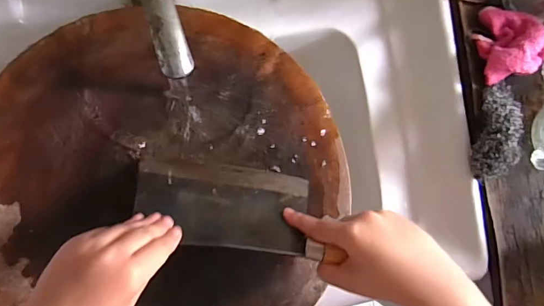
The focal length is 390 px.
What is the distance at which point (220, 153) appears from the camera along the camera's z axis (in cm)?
41.0

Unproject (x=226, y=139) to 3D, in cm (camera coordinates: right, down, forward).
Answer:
(-4.9, -1.4, 41.4)

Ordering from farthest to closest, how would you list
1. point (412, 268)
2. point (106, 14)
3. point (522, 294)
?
1. point (522, 294)
2. point (106, 14)
3. point (412, 268)

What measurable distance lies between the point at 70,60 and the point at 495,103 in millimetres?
462

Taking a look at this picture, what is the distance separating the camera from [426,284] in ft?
0.950

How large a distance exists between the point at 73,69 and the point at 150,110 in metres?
0.086

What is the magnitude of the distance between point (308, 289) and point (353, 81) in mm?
264

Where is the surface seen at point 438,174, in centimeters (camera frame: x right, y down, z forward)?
(20.7, 2.8, 48.6)

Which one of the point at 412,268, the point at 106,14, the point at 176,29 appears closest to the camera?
the point at 412,268

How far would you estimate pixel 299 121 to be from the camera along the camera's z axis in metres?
0.431

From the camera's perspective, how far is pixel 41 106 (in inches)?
15.02

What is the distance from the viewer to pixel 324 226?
32.7 centimetres

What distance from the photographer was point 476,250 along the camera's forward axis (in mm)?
468

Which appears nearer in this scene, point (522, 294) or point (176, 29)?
point (176, 29)

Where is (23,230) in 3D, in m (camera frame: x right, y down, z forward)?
(-0.236, 0.074, 0.359)

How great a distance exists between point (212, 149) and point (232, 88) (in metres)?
0.070

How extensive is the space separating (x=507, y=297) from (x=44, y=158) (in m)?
0.540

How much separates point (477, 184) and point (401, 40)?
0.198 meters

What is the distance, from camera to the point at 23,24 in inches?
16.80

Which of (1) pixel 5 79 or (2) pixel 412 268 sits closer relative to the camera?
(2) pixel 412 268

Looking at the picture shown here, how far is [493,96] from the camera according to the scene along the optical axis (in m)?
0.450

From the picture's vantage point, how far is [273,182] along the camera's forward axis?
39.9 cm
